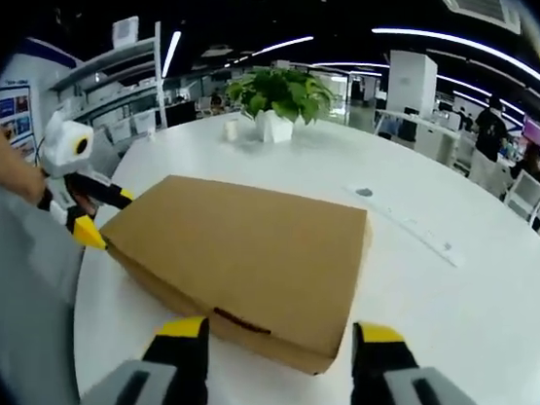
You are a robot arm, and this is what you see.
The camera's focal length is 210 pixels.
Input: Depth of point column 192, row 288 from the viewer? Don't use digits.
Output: One hundred twenty-one millimetres
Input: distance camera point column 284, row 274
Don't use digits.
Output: One hundred twenty-eight millimetres
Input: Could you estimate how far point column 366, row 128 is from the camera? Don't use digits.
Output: Four thousand three hundred seventy-three millimetres
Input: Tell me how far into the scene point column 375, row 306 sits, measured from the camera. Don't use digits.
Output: One hundred ninety-four millimetres
